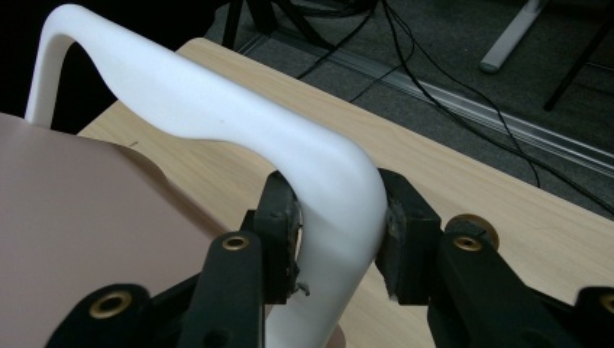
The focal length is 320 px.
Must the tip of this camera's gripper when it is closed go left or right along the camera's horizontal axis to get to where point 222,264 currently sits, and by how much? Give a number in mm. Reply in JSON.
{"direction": "left", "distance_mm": 26}

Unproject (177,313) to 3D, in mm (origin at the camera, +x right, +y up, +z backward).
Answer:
(-27, -29, -65)

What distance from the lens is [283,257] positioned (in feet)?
0.25

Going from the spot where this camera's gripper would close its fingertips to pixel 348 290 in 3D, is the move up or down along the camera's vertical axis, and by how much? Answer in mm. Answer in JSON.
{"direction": "down", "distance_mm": 28}

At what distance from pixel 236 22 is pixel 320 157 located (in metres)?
1.51

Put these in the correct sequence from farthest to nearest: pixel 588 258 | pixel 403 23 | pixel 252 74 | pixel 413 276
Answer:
pixel 403 23 > pixel 252 74 > pixel 588 258 > pixel 413 276

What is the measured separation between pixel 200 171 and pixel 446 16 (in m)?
1.41

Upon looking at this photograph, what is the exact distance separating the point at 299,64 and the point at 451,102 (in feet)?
2.15

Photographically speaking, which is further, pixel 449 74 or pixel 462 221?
pixel 449 74

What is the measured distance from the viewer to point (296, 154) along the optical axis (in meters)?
0.09

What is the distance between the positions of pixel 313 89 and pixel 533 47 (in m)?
1.21

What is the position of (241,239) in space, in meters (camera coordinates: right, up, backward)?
(-0.015, -0.015, -0.072)

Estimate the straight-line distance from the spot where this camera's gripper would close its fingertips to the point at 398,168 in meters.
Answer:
0.27

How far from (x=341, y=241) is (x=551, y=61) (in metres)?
1.46

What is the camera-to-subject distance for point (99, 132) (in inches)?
19.39

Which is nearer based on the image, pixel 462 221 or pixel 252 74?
pixel 462 221

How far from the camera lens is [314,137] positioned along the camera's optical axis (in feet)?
0.28

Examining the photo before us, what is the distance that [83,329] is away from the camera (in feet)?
0.17

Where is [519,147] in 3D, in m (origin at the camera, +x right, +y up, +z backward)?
(0.690, 0.085, -1.014)

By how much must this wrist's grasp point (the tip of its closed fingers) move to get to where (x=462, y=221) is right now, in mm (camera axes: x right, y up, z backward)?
(151, -42, -208)

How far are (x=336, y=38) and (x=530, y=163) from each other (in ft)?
3.06

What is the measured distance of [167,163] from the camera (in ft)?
1.42

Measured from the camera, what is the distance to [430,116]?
113.9 centimetres

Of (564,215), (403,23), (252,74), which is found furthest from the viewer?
(403,23)

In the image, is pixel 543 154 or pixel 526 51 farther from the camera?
pixel 526 51

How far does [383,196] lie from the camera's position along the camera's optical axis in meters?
0.09

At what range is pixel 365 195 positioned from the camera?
0.270 feet
